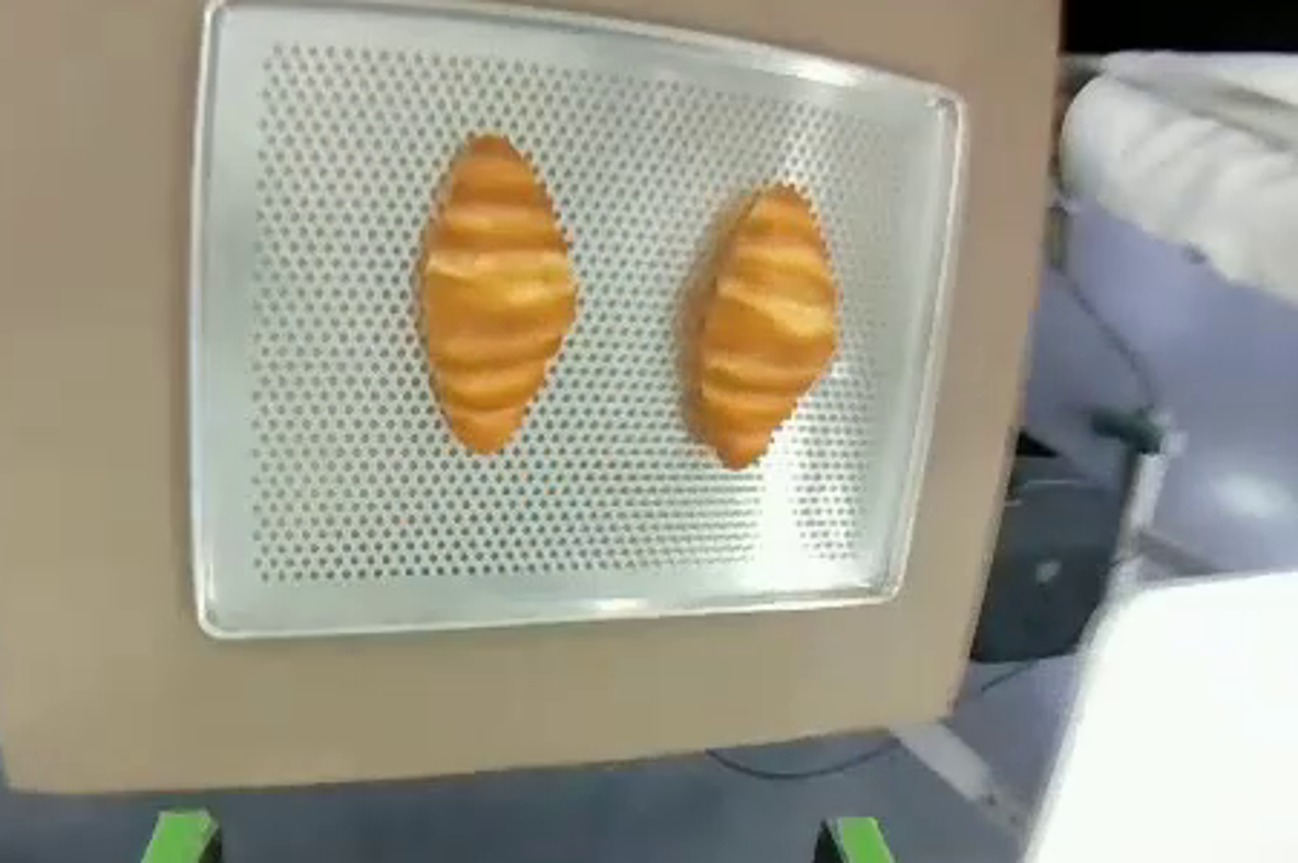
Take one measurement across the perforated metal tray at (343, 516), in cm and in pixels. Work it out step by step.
Physical size ≈ 30.9 cm
Edges: (567, 619), (582, 18)
Size in pixels = √((582 − 567)² + (619 − 18)²) = 601 px
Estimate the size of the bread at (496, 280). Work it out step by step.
Physical size ≈ 14.4 cm
Edges: (489, 136), (504, 443)
Size in pixels = √((504 − 489)² + (443 − 136)²) = 307 px
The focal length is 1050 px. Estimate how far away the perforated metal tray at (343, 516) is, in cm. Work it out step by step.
Distance = focal length × physical size ÷ size in pixels = 1050 × 30.9 ÷ 601 = 54.0 cm
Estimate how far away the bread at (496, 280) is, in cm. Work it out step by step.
Distance = focal length × physical size ÷ size in pixels = 1050 × 14.4 ÷ 307 = 49.3 cm
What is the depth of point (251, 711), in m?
0.54
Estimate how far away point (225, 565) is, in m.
0.50
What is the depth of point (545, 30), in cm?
45.9
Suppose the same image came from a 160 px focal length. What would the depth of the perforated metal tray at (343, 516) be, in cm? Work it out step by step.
Distance = focal length × physical size ÷ size in pixels = 160 × 30.9 ÷ 601 = 8.2 cm
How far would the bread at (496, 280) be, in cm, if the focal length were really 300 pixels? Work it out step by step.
Distance = focal length × physical size ÷ size in pixels = 300 × 14.4 ÷ 307 = 14.1 cm
